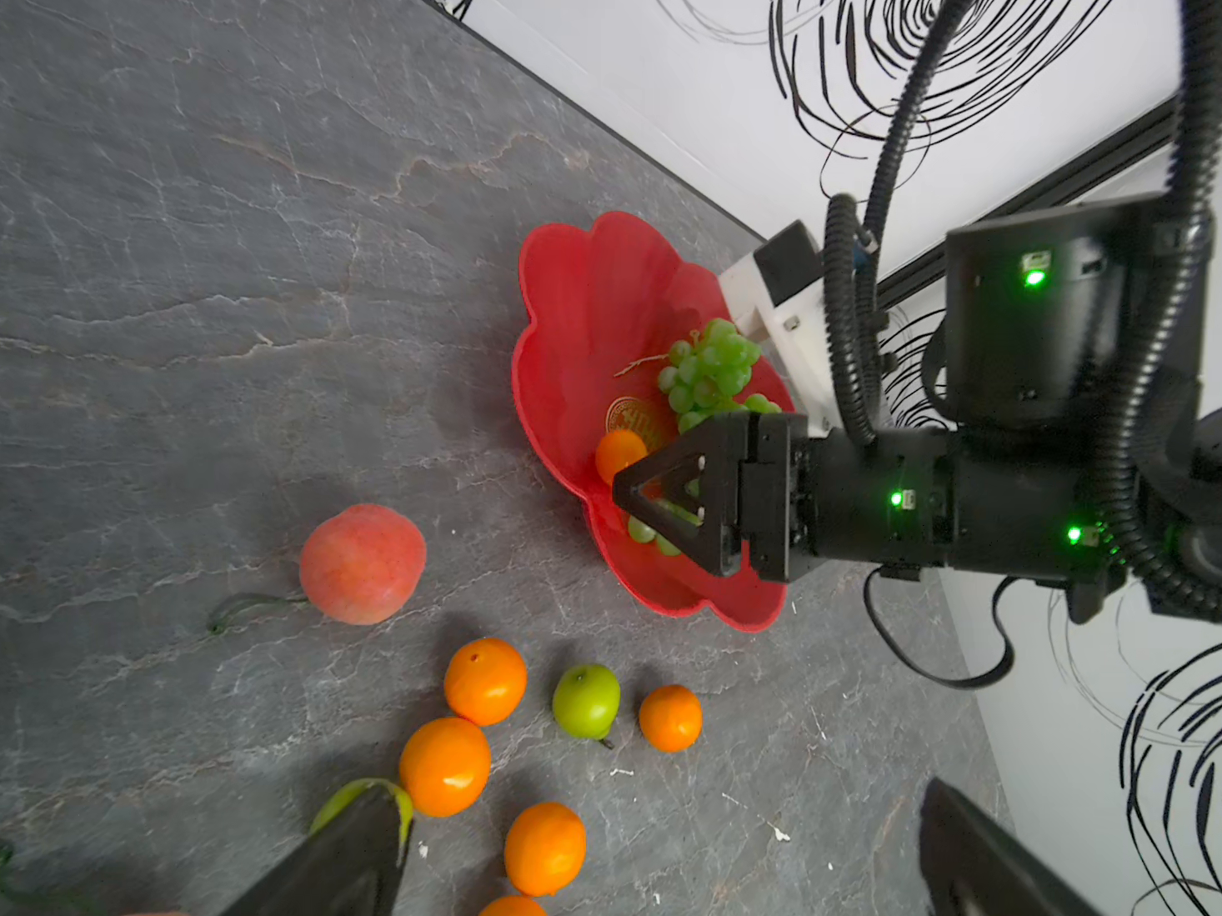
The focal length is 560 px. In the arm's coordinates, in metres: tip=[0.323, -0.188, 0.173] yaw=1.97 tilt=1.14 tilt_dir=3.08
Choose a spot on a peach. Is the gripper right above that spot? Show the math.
Peach: at (362, 563)
Spot straight below the gripper: (335, 813)
Gap right in the picture ~ -0.020 m, ignoring height (the point only appears right of the landing spot because of the viewpoint)
Gap up in the picture ~ 0.073 m
Picture right, in the arm's axes = (cos(yaw), sin(yaw)) = (cos(1.97), sin(1.97)) = (-0.389, 0.921)
Picture up, in the arm's axes = (-sin(yaw), cos(yaw)) = (-0.921, -0.389)
Move = gap right * picture right + gap up * picture up = -0.020 * (-0.389, 0.921) + 0.073 * (-0.921, -0.389) = (-0.059, -0.047) m
New position = tip + move = (0.323, -0.188) + (-0.059, -0.047) = (0.264, -0.235) m
Distance to move = sqrt((-0.059)**2 + (-0.047)**2) = 0.075 m
Lined up (within 0.02 m)? 0.075 >= 0.02, so no
